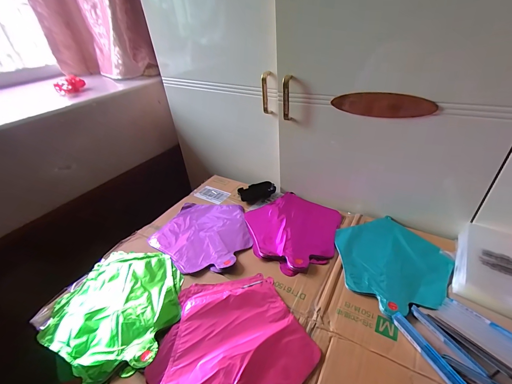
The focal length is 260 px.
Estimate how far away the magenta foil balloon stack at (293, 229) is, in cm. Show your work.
Edge pixels: (244, 218), (341, 218)
Actual size ≈ 23.9 cm
Size in pixels = 341 - 244 = 97 px
Depth = focal length × actual size / size in pixels = 260 × 23.9 / 97 = 64.1 cm
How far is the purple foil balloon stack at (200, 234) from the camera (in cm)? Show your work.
Edge pixels: (148, 240), (252, 240)
Actual size ≈ 25.7 cm
Size in pixels = 252 - 148 = 104 px
Depth = focal length × actual size / size in pixels = 260 × 25.7 / 104 = 64.2 cm
